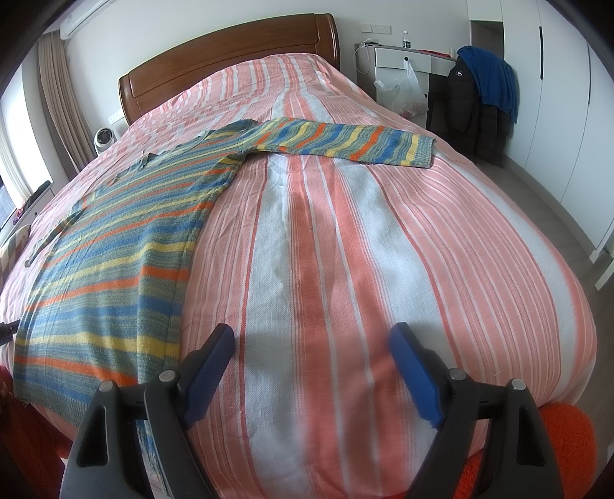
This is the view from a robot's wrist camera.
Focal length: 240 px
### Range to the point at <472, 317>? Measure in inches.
about 3.9 in

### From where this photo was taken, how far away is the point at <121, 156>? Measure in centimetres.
about 56.8 cm

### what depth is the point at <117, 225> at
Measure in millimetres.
about 211 mm

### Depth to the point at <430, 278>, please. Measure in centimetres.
about 11.9 cm

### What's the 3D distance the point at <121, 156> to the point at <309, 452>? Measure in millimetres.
about 944 mm

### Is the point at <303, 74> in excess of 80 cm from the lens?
yes

